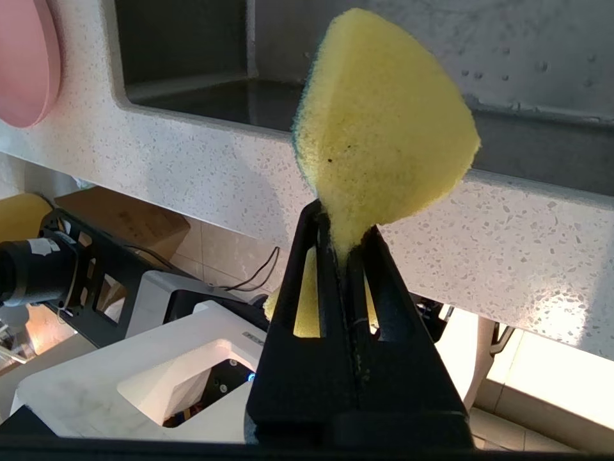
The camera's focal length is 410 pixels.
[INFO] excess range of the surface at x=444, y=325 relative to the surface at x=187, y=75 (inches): 21
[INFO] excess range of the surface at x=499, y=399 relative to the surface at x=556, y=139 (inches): 36
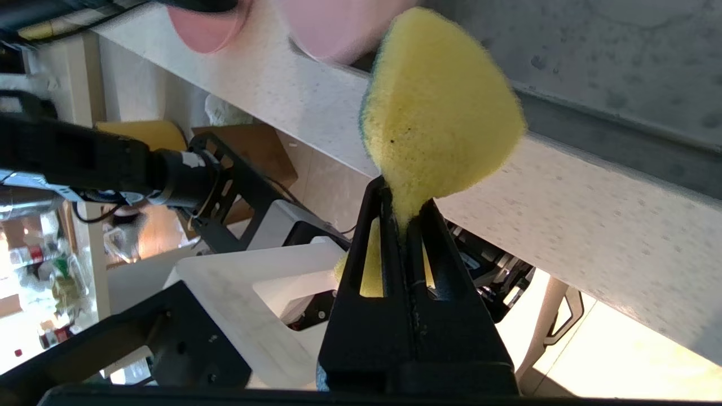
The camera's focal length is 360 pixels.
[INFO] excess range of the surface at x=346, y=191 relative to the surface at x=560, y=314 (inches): 27
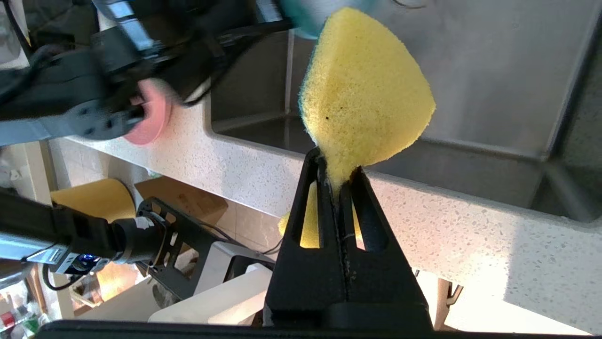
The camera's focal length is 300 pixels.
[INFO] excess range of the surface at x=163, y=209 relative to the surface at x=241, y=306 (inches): 9
